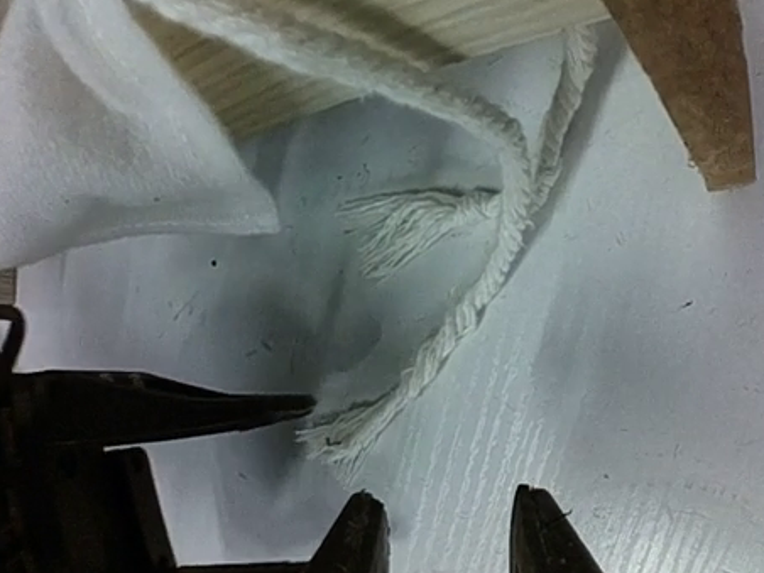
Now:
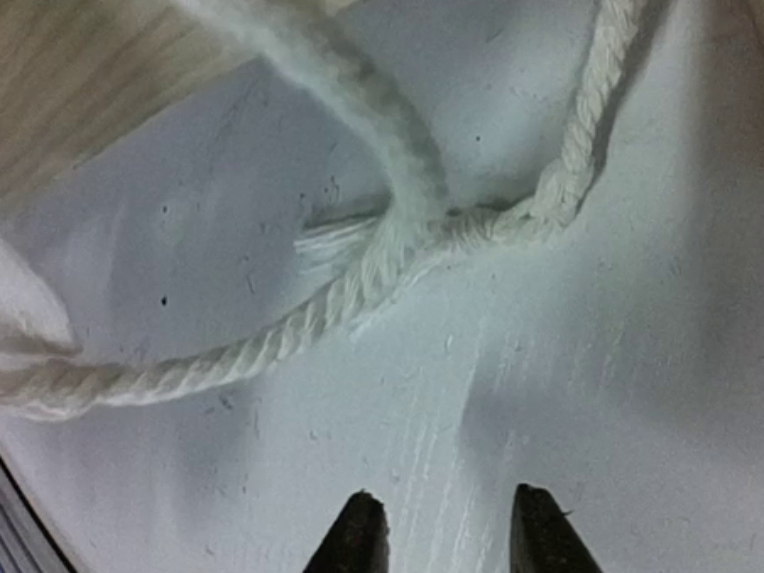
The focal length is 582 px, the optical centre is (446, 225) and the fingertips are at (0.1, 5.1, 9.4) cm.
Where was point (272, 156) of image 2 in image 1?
[315, 145]
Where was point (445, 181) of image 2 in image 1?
[453, 171]
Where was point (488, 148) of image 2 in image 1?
[485, 146]
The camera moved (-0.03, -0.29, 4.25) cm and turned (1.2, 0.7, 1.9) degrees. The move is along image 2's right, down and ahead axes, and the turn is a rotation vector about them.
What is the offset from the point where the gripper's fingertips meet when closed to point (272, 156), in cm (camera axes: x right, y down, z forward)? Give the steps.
Same point in image 1: (315, 145)
Lens distortion: small
With the camera's turn undone = (315, 145) rotated by (-1.2, -0.7, -1.9) degrees = (305, 162)
Parallax in x = 305 - 272 = 33 px
Pixels from centre = 305 - 446 = -141 px
Depth = (focal length × move right - pixels from centre × move ahead) / parallax = (582 × (-0.03) - (-141) × 4.25) / 33 = (-17.46 - (-599.25)) / 33 = 581.79 / 33 = 17.6 cm
Right of the camera ≈ -5.4 cm
Down from the camera ≈ -2.2 cm
From the fingertips = (right, down, depth) - fingertips = (-5.4, -2.2, 17.6) - (0.1, 5.1, 9.4) = (-5.5, -7.3, 8.2) cm
Between the fingers? no
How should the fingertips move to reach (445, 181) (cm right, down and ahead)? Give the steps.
Same point in image 1: (453, 171)
Lens distortion: small
With the camera's turn undone = (453, 171) rotated by (-1.2, -0.7, -1.9) degrees = (444, 183)
Parallax in y = 183 - 181 = 2 px, too small to triangulate
Depth by eye ≈ 13.5 cm
Right of the camera = (x - centre x) × depth / focal length = (445 - 446) × 13.5 / 582 = 0.0 cm
Down from the camera = (y - centre y) × depth / focal length = (181 - 225) × 13.5 / 582 = -1.0 cm
From the fingertips = (right, down, depth) - fingertips = (0.0, -1.0, 13.5) - (0.1, 5.1, 9.4) = (-0.1, -6.1, 4.1) cm
Between the fingers? no
